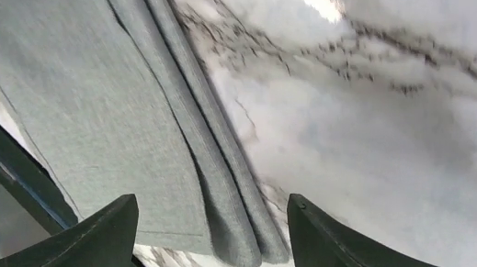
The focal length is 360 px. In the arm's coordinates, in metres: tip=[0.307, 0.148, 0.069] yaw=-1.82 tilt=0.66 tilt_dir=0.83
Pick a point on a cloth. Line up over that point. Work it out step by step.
Cloth: at (85, 52)
Where the gripper would land: (273, 145)
Error right in the image: about -0.140 m
Error up in the image: about 0.026 m
Image right, in the arm's axes = (cos(yaw), sin(yaw)) = (cos(-1.82), sin(-1.82)) = (-0.247, -0.969)
Image up, in the arm's axes = (-sin(yaw), cos(yaw)) = (0.969, -0.247)
Move = error right * image right + error up * image up = -0.140 * (-0.247, -0.969) + 0.026 * (0.969, -0.247) = (0.060, 0.129) m
New position = tip + move = (0.307, 0.148) + (0.060, 0.129) = (0.367, 0.277) m
Length of the move = sqrt(0.060^2 + 0.129^2) = 0.142 m
Lined up before moving (within 0.02 m)? 0.142 >= 0.02, so no
